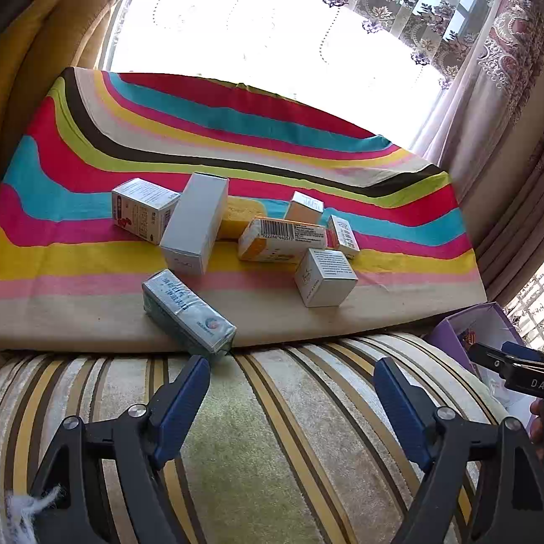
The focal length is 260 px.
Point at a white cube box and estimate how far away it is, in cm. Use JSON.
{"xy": [325, 277], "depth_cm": 21.5}
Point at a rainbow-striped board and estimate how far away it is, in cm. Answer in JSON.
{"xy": [85, 301], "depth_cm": 15.5}
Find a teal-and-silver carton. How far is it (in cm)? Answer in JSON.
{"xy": [188, 314], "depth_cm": 15.2}
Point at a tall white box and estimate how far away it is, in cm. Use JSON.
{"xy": [195, 223], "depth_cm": 18.8}
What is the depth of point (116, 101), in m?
0.323
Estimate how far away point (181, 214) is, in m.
0.187
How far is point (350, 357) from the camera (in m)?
0.208
